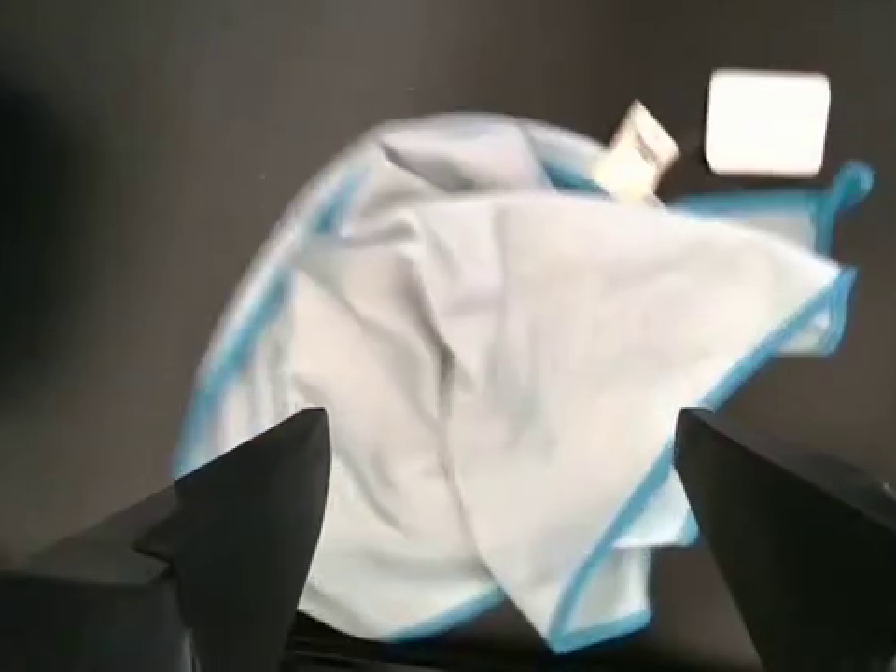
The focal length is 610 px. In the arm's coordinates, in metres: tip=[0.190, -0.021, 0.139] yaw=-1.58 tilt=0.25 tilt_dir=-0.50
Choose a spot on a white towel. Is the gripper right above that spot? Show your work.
White towel: pixel (501, 314)
Where the gripper would land: (443, 360)
Error right in the picture ≈ 0.021 m
Error up in the picture ≈ 0.016 m
Picture right, in the arm's axes = (cos(yaw), sin(yaw)) = (cos(-1.58), sin(-1.58)) = (-0.009, -1.000)
Picture up, in the arm's axes = (-sin(yaw), cos(yaw)) = (1.000, -0.009)
Move = error right · picture right + error up · picture up = 0.021 · (-0.009, -1.000) + 0.016 · (1.000, -0.009) = (0.016, -0.021) m
Goal = tip + move = (0.190, -0.021) + (0.016, -0.021) = (0.206, -0.042) m
Length of the move = √(0.016² + (-0.021)²) = 0.026 m
Lined up (within 0.02 m)? 0.026 ≥ 0.02, so no
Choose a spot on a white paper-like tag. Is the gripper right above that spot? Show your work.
White paper-like tag: pixel (637, 159)
Where the gripper would land: (443, 360)
Error right in the picture ≈ 0.081 m
Error up in the picture ≈ 0.075 m
Picture right, in the arm's axes = (cos(yaw), sin(yaw)) = (cos(-1.58), sin(-1.58)) = (-0.009, -1.000)
Picture up, in the arm's axes = (-sin(yaw), cos(yaw)) = (1.000, -0.009)
Move = error right · picture right + error up · picture up = 0.081 · (-0.009, -1.000) + 0.075 · (1.000, -0.009) = (0.074, -0.082) m
Goal = tip + move = (0.190, -0.021) + (0.074, -0.082) = (0.264, -0.103) m
Length of the move = √(0.074² + (-0.082)²) = 0.110 m
Lined up (within 0.02 m)? 0.110 ≥ 0.02, so no
